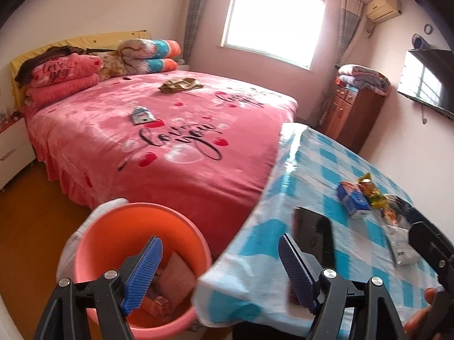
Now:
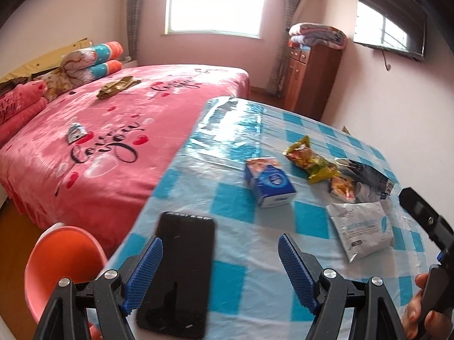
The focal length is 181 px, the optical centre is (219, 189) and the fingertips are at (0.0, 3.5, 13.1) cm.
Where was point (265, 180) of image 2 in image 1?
[355, 198]
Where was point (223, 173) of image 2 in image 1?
[323, 188]
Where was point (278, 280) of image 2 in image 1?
[364, 267]
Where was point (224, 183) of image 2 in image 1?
[325, 195]
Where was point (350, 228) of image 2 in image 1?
[397, 243]
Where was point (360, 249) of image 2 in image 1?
[402, 258]
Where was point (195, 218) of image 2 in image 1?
[319, 216]
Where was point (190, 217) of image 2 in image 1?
[317, 213]
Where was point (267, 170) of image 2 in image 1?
[354, 192]
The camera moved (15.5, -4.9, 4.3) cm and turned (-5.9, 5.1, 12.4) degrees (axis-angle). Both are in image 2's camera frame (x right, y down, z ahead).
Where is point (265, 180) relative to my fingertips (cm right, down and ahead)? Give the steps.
In image 1: (355, 198)
Lens distortion: too large to triangulate
Depth by eye ~ 23.3 cm
Right of the camera ~ 6.0 cm
Down from the camera ~ -1.3 cm
Offset = (right, down, depth) - fingertips = (6.0, -1.3, 23.3) - (0.0, 3.5, 13.1) = (6.0, -4.8, 10.2) cm
If I closed now, would that point be between the fingertips? no
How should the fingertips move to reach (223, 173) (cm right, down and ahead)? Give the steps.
In image 1: (323, 188)
Lens distortion: too large to triangulate
Depth by eye ~ 27.0 cm
Right of the camera = (x - centre x) * depth / focal length = (223 - 219) * 27.0 / 181 = 0.6 cm
Down from the camera = (y - centre y) * depth / focal length = (173 - 189) * 27.0 / 181 = -2.4 cm
Offset = (right, down, depth) - fingertips = (0.6, -2.4, 27.0) - (0.0, 3.5, 13.1) = (0.6, -5.9, 13.9) cm
If I closed now, would that point be between the fingertips? no
